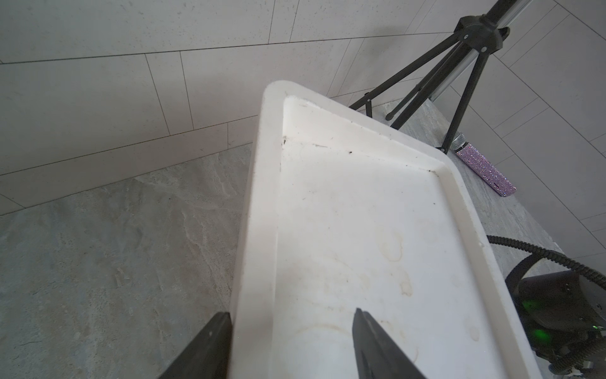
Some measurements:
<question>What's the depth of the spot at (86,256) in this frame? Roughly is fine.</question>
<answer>about 29 cm</answer>
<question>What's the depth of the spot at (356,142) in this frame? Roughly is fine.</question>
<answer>about 18 cm</answer>
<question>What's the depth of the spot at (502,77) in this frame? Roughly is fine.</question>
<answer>about 63 cm</answer>
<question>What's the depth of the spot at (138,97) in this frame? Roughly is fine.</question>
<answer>about 27 cm</answer>
